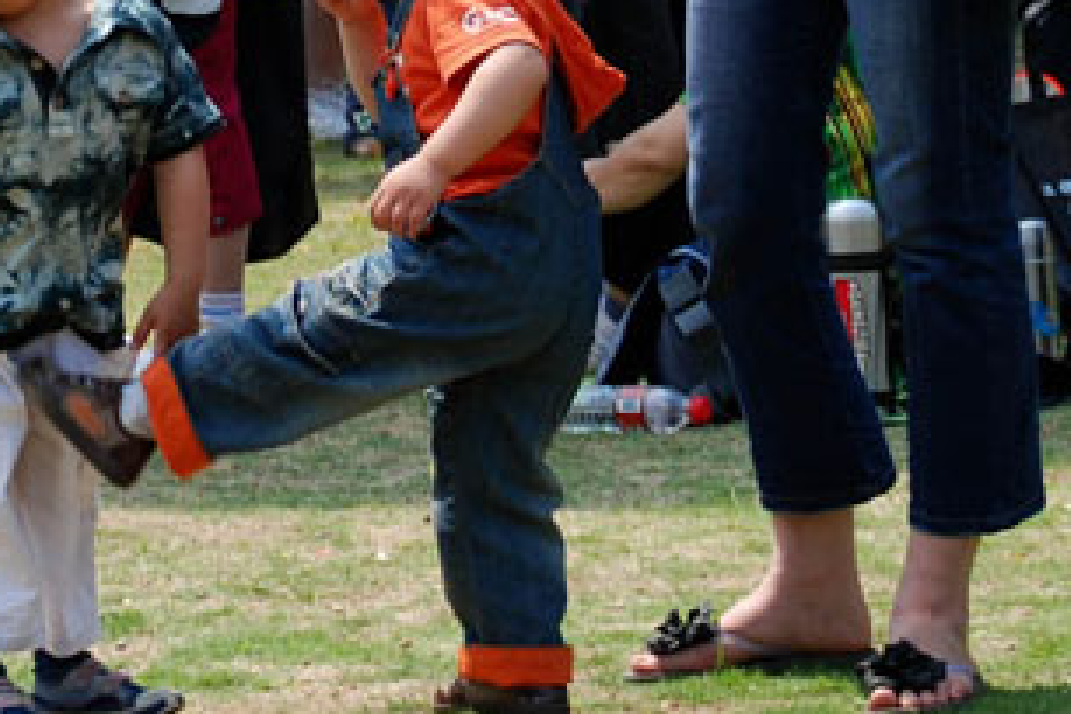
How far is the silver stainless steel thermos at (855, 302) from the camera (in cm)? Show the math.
Edge pixels: (849, 198), (879, 404)
Real size across the view: about 39.0 cm
Size in the image = sqrt((879 - 849)^2 + (404 - 198)^2) = 208 px
Focal length: about 3700 px
Depth = focal length * real size / size in the image = 3700 * 39.0 / 208 = 693.8 cm
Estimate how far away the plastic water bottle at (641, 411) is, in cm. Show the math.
Edge pixels: (568, 410), (719, 414)
Real size across the view: about 28.6 cm
Size in the image = sqrt((719 - 568)^2 + (414 - 410)^2) = 151 px
Depth = focal length * real size / size in the image = 3700 * 28.6 / 151 = 700.8 cm
